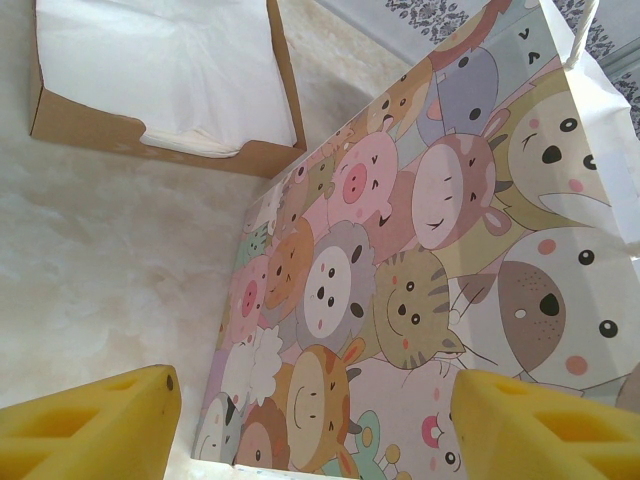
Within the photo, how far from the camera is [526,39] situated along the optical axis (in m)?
0.160

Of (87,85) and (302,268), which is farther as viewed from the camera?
(87,85)

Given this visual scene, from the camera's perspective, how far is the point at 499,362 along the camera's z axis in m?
0.125

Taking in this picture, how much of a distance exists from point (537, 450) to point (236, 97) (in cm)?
33.9

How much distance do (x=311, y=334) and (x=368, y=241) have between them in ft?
0.190

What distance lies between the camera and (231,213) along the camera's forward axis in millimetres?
356

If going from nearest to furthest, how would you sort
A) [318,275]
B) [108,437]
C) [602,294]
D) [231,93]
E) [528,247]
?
[108,437]
[602,294]
[528,247]
[318,275]
[231,93]

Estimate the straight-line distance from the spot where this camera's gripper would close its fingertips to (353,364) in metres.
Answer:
0.087

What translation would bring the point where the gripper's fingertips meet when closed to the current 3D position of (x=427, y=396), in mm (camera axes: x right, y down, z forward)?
(40, 21, 48)

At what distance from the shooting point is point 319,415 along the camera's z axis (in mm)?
183

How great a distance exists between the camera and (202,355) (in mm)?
297

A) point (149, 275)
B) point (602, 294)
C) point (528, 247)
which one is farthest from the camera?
point (149, 275)

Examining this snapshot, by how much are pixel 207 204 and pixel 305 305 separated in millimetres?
164

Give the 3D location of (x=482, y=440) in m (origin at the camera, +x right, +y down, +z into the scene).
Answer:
(0.034, 0.040, 0.078)

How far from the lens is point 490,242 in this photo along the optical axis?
0.142m

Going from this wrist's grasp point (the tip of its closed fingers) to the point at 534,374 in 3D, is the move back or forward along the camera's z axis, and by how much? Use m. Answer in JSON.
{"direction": "forward", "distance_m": 0.021}

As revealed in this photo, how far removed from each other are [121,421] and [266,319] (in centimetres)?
18.8

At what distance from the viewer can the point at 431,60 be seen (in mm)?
208

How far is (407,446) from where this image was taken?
14.1cm

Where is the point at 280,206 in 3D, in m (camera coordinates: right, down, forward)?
(-0.025, -0.028, 0.304)

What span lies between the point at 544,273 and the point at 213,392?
234mm

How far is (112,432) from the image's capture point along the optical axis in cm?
6.5

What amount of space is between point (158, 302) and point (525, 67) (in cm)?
26.6

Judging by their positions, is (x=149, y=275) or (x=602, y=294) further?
(x=149, y=275)

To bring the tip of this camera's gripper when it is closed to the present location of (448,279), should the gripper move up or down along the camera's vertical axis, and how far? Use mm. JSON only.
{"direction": "up", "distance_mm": 20}

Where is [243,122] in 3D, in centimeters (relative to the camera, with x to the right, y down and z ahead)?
(-6.0, -10.4, 33.7)

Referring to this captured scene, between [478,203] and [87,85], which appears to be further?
[87,85]
